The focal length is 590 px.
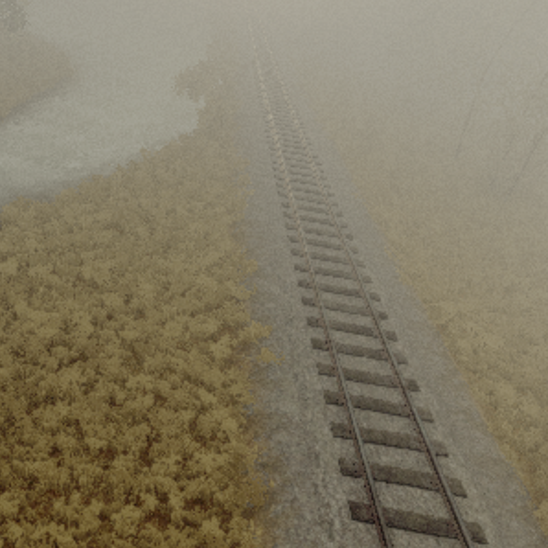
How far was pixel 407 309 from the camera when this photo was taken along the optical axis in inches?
765

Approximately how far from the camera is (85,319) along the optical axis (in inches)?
596

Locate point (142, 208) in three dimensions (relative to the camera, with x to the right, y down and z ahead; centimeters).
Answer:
(-498, -250, 2158)

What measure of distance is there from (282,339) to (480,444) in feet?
16.5

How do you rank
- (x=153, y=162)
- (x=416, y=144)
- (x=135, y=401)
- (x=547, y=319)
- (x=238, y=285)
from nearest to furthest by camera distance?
(x=135, y=401)
(x=238, y=285)
(x=547, y=319)
(x=153, y=162)
(x=416, y=144)

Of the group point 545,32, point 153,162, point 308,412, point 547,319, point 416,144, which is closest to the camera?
point 308,412

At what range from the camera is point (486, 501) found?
44.2ft

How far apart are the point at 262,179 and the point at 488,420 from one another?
544 inches

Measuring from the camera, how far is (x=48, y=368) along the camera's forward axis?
13533mm

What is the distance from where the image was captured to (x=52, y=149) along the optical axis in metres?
25.5

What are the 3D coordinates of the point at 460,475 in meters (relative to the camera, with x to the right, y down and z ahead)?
(3.67, 4.02, 13.73)

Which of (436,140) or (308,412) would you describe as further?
(436,140)

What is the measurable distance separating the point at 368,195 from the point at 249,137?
24.5 feet

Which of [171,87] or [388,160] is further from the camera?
[171,87]

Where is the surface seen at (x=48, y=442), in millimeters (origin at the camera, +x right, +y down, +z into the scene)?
(-4528, 3326, 11645)

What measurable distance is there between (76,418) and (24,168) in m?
14.3

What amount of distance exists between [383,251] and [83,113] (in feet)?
61.1

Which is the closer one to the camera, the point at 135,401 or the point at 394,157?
the point at 135,401

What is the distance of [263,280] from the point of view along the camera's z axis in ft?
61.7
